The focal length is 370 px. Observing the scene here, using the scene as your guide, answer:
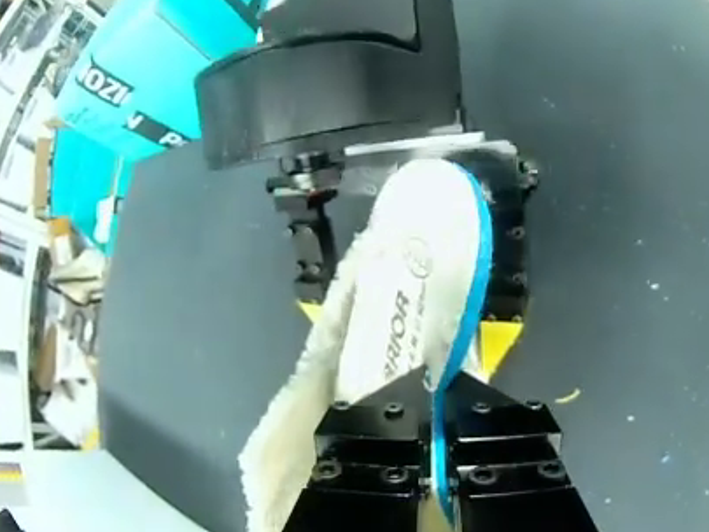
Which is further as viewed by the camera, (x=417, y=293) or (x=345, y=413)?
(x=417, y=293)

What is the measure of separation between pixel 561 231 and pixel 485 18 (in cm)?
18.0

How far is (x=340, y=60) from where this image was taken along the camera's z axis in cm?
8.4

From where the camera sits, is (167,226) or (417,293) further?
(167,226)

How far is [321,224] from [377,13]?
11.0 cm

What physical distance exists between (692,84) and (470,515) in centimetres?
27.1

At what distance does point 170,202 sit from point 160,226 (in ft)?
0.090

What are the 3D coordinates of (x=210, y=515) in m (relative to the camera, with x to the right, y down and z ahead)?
(-0.140, 0.217, 0.255)

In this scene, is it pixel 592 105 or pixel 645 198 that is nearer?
pixel 645 198

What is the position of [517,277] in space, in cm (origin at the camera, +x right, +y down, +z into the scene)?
(6.4, 0.5, 13.8)

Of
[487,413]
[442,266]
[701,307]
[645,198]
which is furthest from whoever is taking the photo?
[645,198]

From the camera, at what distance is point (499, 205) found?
0.130 metres

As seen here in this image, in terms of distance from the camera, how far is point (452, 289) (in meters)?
0.104

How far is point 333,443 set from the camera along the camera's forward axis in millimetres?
84

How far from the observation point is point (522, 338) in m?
0.176

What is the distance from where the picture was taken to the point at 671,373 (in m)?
0.133

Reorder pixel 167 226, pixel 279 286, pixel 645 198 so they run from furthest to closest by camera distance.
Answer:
pixel 167 226 > pixel 279 286 > pixel 645 198

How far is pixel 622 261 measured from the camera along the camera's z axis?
0.514 ft

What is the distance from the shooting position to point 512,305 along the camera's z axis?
0.464ft

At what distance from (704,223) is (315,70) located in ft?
0.684

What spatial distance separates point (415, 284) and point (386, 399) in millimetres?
38

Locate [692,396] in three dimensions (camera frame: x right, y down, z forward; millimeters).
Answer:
(169, 75, 123)

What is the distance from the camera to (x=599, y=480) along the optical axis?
140mm
